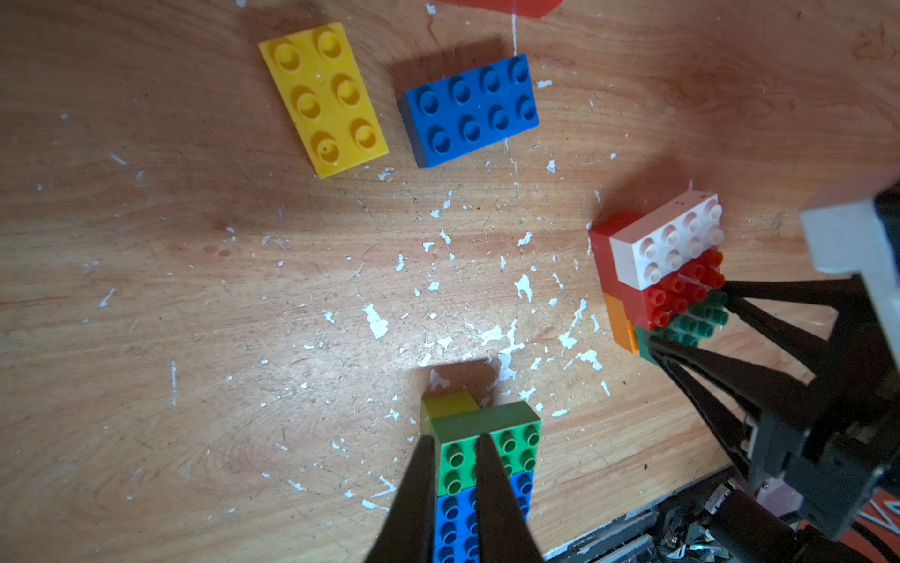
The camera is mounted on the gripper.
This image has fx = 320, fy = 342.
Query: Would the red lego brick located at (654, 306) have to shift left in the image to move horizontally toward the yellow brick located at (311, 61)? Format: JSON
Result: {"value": "yes"}
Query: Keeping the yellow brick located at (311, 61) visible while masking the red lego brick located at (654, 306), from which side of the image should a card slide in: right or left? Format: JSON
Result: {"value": "right"}
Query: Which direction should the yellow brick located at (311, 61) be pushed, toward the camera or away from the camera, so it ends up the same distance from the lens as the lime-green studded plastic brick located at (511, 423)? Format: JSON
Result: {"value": "away from the camera"}
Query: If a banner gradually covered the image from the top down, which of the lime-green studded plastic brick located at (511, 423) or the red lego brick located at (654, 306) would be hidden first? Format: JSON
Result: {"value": "the red lego brick"}
